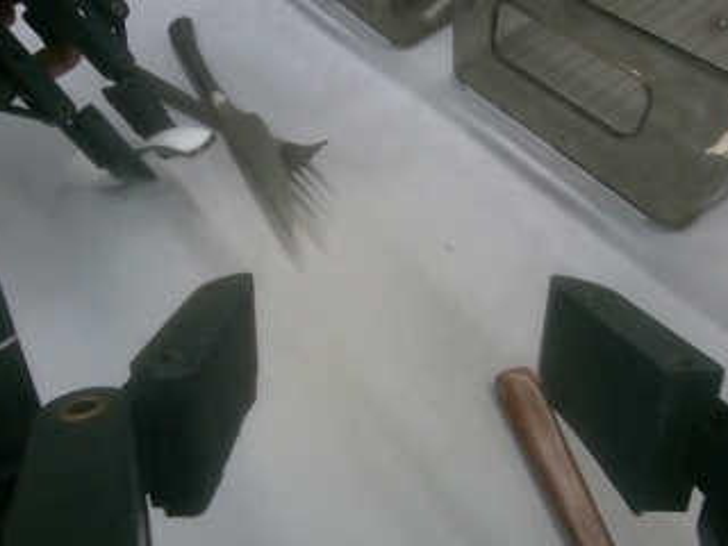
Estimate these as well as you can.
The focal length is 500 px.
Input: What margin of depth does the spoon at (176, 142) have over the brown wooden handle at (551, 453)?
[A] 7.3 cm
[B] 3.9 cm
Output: [A] 7.3 cm
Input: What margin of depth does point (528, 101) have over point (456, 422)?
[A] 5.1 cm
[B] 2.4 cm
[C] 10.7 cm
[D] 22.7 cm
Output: [A] 5.1 cm
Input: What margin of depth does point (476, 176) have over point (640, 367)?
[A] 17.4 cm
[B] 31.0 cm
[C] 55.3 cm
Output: [A] 17.4 cm
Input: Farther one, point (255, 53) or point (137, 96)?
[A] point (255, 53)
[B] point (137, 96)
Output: [A] point (255, 53)
